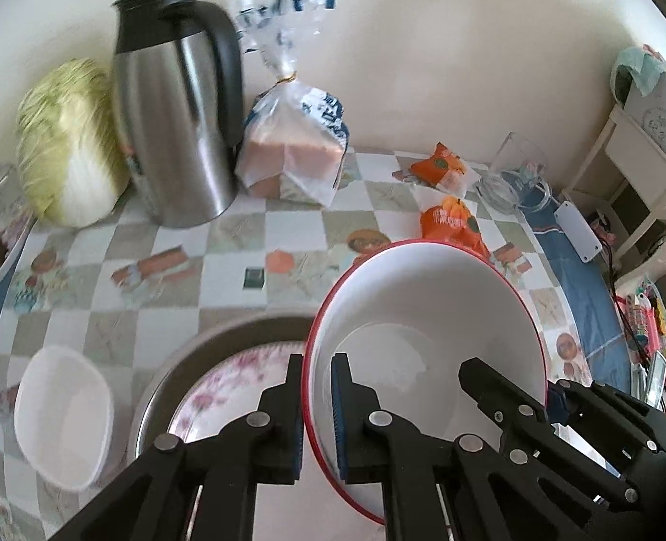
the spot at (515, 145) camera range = 14.1 inches.
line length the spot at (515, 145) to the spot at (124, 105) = 19.7 inches.
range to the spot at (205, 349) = 7.4 inches.
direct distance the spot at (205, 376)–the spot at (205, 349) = 0.8 inches.
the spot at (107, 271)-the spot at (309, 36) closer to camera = The spot at (309, 36).
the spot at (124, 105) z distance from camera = 7.5 inches.
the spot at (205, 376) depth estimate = 7.0 inches.
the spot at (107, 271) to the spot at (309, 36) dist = 12.8 inches.
